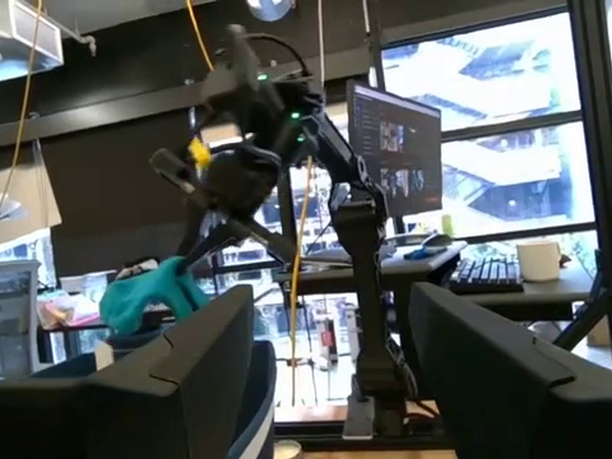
- What's nearer the camera in this picture, pixel (195, 349) or pixel (559, 189)?
= pixel (195, 349)
- Please tell me whether pixel (23, 236) or pixel (4, 348) is farther from the camera.
= pixel (23, 236)
- What is the distance between the camera and pixel (181, 51), in centimeters?
= 301
